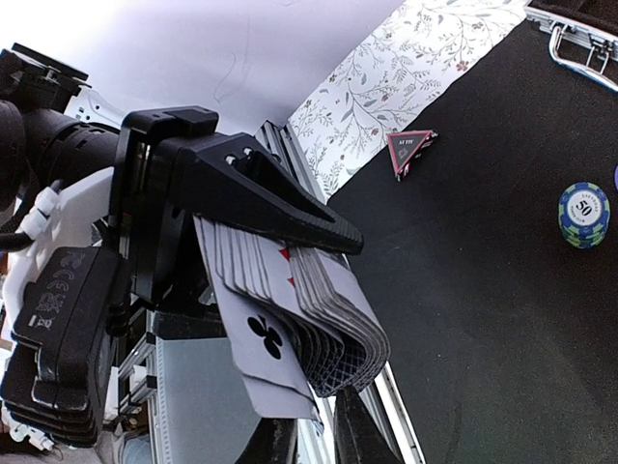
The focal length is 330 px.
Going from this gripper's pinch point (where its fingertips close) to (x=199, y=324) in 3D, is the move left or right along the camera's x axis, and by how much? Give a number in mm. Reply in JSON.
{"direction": "left", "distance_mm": 49}

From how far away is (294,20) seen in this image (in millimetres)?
512

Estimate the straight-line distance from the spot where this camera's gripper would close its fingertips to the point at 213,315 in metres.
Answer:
0.061

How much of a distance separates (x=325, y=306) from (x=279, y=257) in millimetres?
29

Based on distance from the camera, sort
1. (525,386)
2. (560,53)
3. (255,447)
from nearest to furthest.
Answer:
1. (255,447)
2. (525,386)
3. (560,53)

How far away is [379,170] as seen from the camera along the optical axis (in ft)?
1.231

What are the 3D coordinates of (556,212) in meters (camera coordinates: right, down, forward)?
(0.198, -0.015, 0.214)

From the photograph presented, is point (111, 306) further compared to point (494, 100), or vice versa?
point (494, 100)

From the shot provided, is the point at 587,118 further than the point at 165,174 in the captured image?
Yes

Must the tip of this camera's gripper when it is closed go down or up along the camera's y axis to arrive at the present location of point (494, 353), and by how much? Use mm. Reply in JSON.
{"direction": "down", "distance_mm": 43}

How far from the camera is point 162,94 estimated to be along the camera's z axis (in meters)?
0.552

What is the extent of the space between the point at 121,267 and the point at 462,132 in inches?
12.85

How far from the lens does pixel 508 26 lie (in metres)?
0.295

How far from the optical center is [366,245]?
1.149 feet

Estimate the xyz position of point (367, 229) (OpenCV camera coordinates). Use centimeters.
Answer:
(6.2, -0.1, 35.8)

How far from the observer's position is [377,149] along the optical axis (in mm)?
390

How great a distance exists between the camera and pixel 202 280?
152 millimetres

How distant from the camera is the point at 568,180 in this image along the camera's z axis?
21.2 centimetres

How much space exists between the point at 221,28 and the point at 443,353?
584mm

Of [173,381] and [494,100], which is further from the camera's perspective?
[173,381]

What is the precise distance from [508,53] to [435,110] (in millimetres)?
115

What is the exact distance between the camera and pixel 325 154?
462mm

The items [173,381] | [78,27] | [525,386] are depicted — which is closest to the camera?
[525,386]

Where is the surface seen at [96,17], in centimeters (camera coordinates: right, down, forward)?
(-37.3, -36.9, 40.4)

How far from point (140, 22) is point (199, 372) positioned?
61.6cm

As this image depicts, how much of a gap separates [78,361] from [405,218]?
12.25 inches

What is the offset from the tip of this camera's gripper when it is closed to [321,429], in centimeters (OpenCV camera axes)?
(1.0, 15.6, 20.8)
